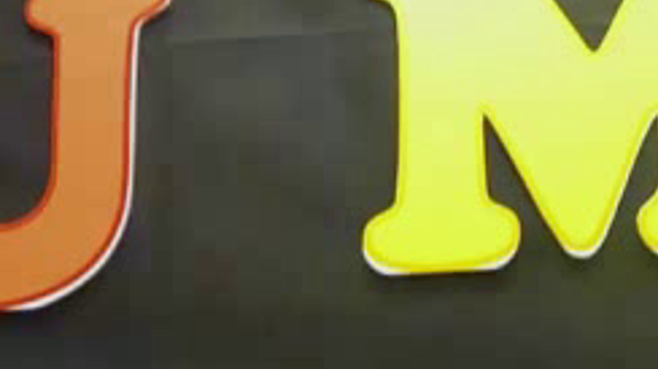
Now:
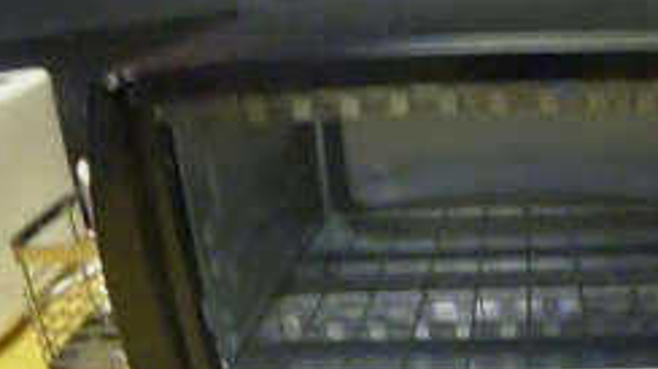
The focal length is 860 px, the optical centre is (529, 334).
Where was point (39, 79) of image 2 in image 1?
out of view
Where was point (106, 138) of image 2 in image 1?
out of view
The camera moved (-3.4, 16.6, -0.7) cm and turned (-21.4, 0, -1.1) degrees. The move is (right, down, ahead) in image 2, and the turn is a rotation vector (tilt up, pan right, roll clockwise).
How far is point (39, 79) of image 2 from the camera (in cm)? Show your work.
Match in image 1: out of view, so can't triangulate
Depth ≈ 47.2 cm
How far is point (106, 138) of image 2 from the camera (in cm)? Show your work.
Match in image 1: out of view, so can't triangulate
Depth ≈ 24.5 cm
